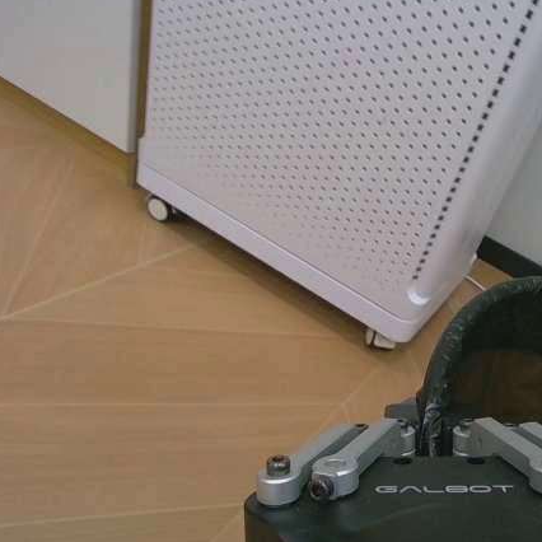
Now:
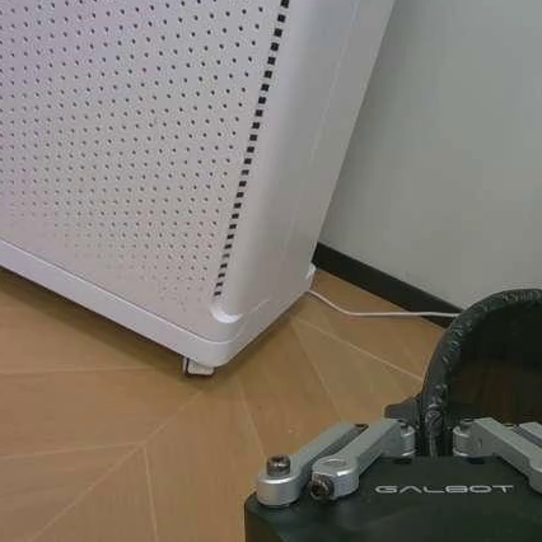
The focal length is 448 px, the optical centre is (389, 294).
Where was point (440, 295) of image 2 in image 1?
out of view
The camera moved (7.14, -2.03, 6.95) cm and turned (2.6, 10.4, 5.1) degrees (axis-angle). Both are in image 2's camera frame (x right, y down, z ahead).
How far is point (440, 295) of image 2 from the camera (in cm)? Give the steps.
Same point in image 1: out of view, so can't triangulate
Depth ≈ 89.6 cm
